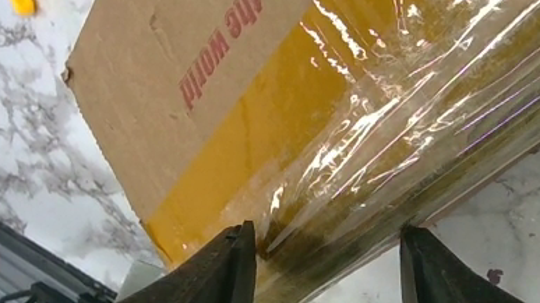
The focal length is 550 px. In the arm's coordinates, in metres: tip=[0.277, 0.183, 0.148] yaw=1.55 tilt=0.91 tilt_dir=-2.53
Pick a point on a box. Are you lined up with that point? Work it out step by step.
Box: pixel (342, 20)
Where the gripper would land if it went straight down: (330, 239)
Gap right in the image ≈ 0.016 m
Gap up in the image ≈ 0.055 m
Image right, in the arm's axes = (cos(yaw), sin(yaw)) = (cos(1.55), sin(1.55)) = (0.021, 1.000)
Image up, in the arm's axes = (-sin(yaw), cos(yaw)) = (-1.000, 0.021)
Move = gap right × image right + gap up × image up = 0.016 × (0.021, 1.000) + 0.055 × (-1.000, 0.021) = (-0.055, 0.017) m
Goal = tip + move = (0.277, 0.183) + (-0.055, 0.017) = (0.222, 0.200) m
Length of the move = √((-0.055)² + 0.017²) = 0.058 m
Lined up (within 0.02 m)? 0.058 ≥ 0.02, so no
